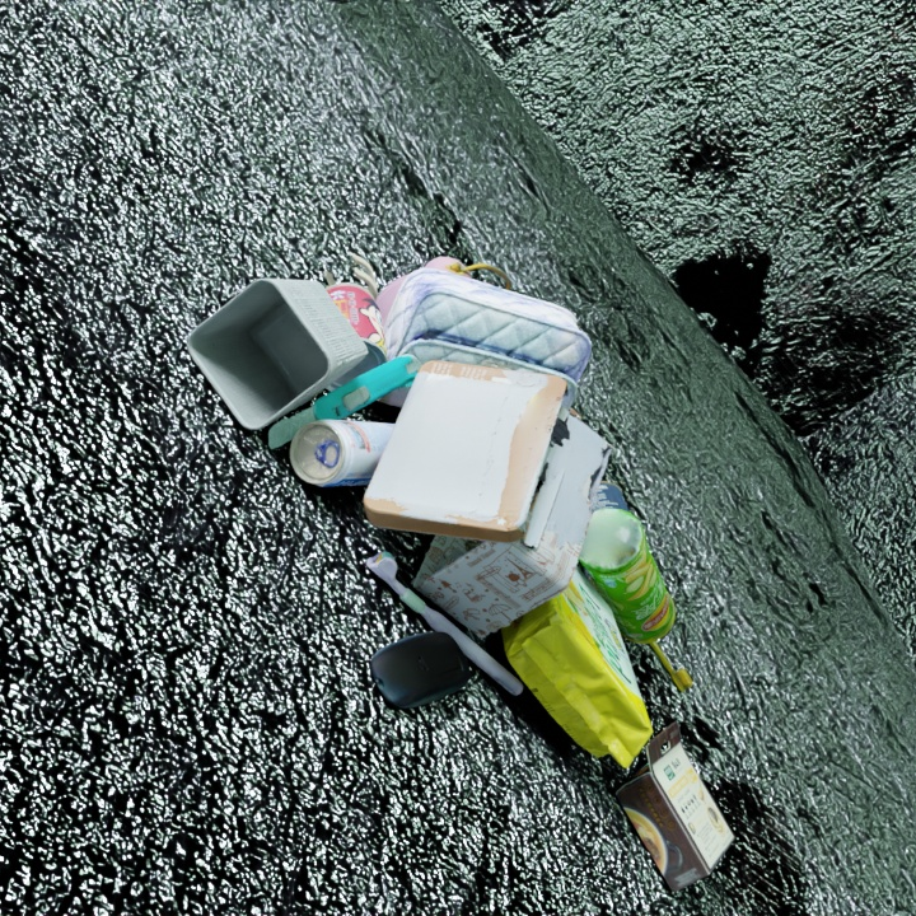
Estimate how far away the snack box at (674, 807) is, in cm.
109.8
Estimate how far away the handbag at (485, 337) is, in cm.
112.0
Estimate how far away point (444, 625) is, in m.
0.954
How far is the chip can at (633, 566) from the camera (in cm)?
123.3
